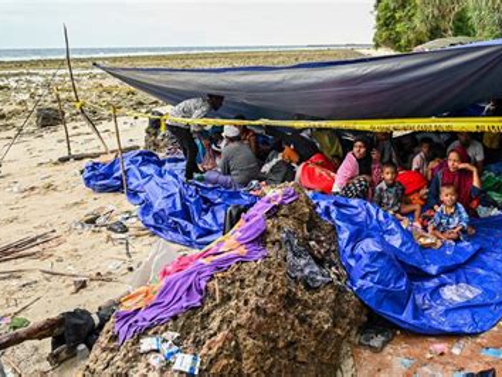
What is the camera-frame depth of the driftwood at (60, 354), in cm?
259.0
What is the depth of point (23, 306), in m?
3.230
